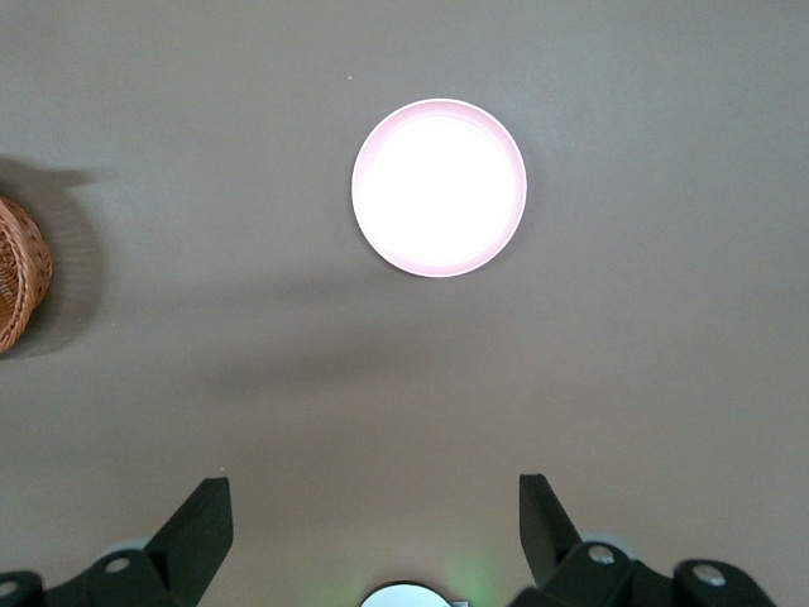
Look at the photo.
[INFO] fingers to the pink plate seen at (437,189) forward along the gripper's axis: 0.42 m.
[INFO] Hand cam up/down from the gripper's centerline for the pink plate seen at (437,189): Up.
[INFO] the pink plate seen at (437,189) L-R distance from jaws: Right by 0.05 m.
